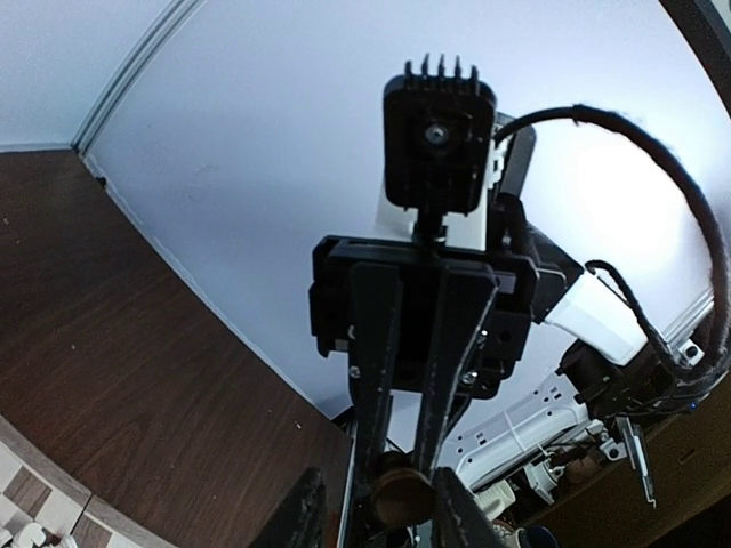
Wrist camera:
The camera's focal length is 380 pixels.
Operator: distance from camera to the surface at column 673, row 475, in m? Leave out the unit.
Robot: 1.871
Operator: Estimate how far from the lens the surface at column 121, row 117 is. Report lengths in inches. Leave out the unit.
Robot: 21.1
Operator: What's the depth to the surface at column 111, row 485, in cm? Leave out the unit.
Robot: 25.3
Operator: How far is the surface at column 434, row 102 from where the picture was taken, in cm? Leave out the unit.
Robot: 11.1
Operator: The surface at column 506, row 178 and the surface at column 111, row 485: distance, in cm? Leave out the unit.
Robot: 39.9
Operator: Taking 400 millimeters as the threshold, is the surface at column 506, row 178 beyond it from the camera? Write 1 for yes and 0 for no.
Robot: 0
